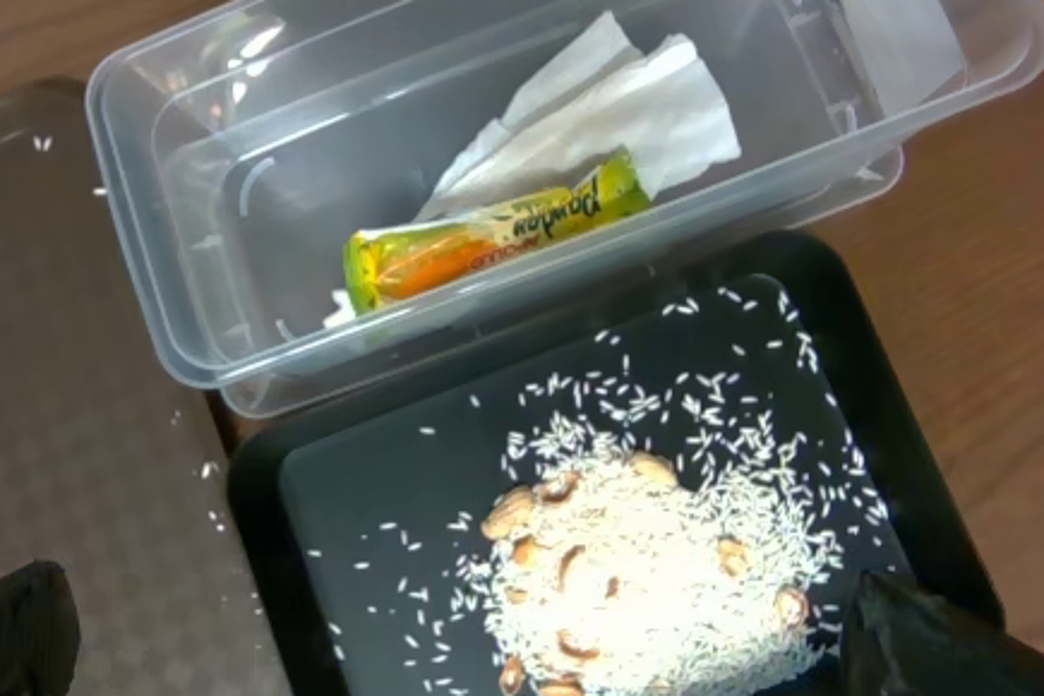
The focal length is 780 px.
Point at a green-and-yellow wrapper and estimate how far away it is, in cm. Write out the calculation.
Location: (411, 258)
Edge pixels: (346, 277), (637, 180)
Apparent span = sqrt((637 - 346)^2 + (277 - 180)^2) = 307 px
Actual span ≈ 13.2 cm
Distance = focal length * actual span / apparent span = 780 * 13.2 / 307 = 33.5 cm
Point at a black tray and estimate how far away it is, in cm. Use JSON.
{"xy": [385, 459], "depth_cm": 35.5}
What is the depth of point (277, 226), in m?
0.376
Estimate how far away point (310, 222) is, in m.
0.374
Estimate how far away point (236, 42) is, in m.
0.300
